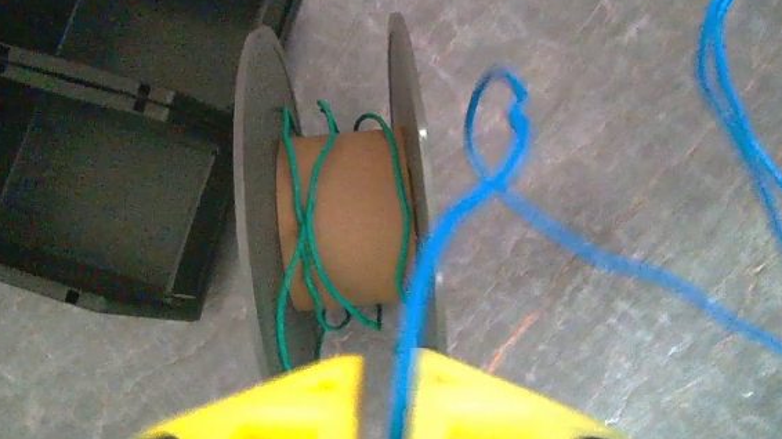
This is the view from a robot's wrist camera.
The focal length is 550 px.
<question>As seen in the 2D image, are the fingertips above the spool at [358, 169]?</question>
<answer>No.</answer>
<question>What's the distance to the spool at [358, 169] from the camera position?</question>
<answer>0.253 meters.</answer>
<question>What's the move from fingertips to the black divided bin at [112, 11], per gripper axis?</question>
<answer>Left by 0.206 meters, up by 0.008 meters and forward by 0.347 meters.</answer>
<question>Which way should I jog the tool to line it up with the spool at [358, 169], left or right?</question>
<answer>Left.</answer>
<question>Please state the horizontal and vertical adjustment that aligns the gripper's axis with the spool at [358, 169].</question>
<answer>Left by 0.012 meters and down by 0.035 meters.</answer>
